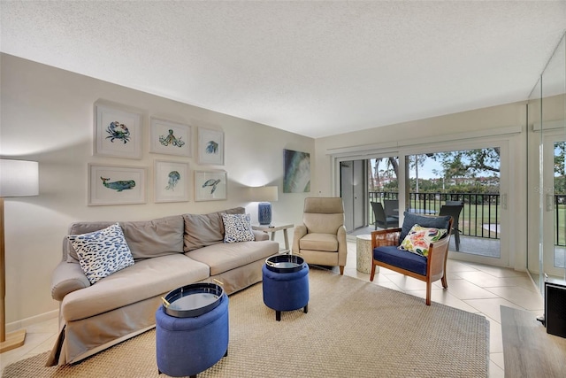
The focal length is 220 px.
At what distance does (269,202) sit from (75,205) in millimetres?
2552

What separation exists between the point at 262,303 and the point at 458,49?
3005mm

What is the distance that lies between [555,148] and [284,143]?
3.58 meters

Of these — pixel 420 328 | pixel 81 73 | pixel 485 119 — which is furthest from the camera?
pixel 485 119

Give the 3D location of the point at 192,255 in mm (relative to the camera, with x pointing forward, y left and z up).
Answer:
(2568, 1036, -758)

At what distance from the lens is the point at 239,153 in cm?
376

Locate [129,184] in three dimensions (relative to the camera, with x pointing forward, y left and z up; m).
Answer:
(2.60, 1.77, 0.05)

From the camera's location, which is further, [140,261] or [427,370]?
[140,261]

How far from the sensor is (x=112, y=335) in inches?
67.2

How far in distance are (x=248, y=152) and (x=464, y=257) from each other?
387 centimetres

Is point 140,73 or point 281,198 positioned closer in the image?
point 140,73

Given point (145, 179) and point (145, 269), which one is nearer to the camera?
point (145, 269)

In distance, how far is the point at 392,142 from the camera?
13.6ft

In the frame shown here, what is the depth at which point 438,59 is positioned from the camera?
2102mm

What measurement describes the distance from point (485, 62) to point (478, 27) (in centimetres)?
69

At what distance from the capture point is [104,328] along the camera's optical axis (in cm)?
167

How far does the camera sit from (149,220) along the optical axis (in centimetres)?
264

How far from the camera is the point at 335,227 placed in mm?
3553

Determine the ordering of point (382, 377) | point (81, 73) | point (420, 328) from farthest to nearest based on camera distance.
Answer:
1. point (81, 73)
2. point (420, 328)
3. point (382, 377)

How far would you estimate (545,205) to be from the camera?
240cm

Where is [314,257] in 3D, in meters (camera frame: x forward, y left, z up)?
(3.19, -0.45, -0.97)

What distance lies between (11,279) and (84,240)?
75cm

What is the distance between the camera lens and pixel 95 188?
237 cm
